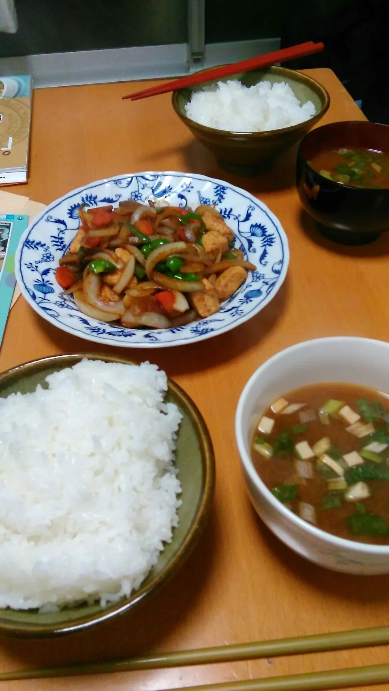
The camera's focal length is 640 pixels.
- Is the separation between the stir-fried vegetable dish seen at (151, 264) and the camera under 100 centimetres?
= yes
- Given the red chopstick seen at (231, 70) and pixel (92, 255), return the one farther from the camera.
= red chopstick seen at (231, 70)
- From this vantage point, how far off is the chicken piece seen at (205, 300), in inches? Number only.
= 19.5
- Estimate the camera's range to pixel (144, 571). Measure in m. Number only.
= 0.336
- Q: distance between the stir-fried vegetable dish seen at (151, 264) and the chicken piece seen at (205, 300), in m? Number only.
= 0.058
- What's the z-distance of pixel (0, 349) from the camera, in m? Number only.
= 0.493
